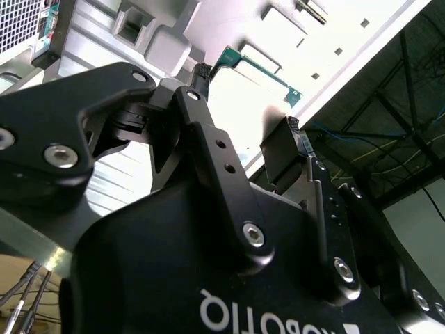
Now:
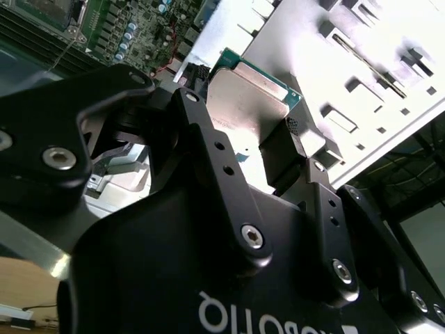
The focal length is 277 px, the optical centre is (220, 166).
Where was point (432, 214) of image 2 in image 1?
[415, 201]
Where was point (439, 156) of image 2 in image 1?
[419, 137]
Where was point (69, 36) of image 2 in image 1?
out of view
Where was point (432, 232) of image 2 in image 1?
[415, 220]
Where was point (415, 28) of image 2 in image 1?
out of view
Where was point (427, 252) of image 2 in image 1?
[409, 240]
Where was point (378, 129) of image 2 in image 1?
[311, 73]
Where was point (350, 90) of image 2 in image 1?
[265, 17]
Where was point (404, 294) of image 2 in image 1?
on the gripper
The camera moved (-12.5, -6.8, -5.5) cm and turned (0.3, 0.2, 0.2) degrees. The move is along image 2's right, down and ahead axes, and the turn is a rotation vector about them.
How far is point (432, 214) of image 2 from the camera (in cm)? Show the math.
Match in image 1: (415, 201)
Lens distortion: small
With the camera's turn undone = (415, 201) rotated by (-0.3, -0.2, -0.2) degrees = (414, 202)
Parallax in x = 414 − 432 = -18 px
Pixels from centre = 414 − 220 = 194 px
Depth = (focal length × move right − pixels from centre × move ahead) / parallax = (277 × (-12.5) − 194 × (-5.5)) / (-18) = (-3462.5 − (-1067)) / (-18) = -2395.5 / (-18) = 133.1 cm
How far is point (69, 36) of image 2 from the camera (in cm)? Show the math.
Match in image 1: out of view, so can't triangulate
Depth ≈ 32.3 cm
